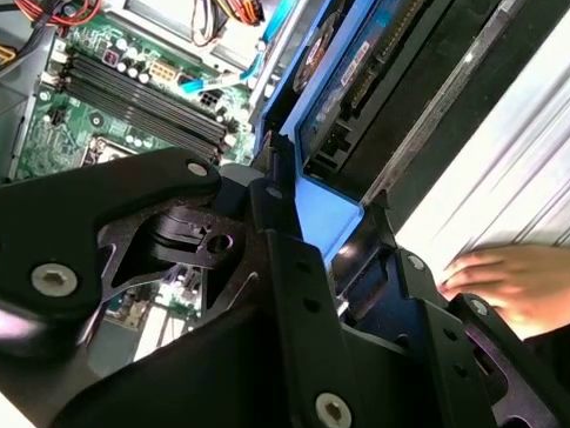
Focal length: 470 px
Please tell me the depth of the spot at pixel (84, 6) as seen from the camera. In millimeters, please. 330 millimeters.
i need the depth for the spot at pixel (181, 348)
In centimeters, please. 7.2 centimeters.
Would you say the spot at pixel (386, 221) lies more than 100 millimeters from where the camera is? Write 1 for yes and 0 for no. 1
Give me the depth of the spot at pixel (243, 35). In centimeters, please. 36.3 centimeters.
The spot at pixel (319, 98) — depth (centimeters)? 15.9 centimeters.
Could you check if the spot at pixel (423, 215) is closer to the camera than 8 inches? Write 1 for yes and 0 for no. 0
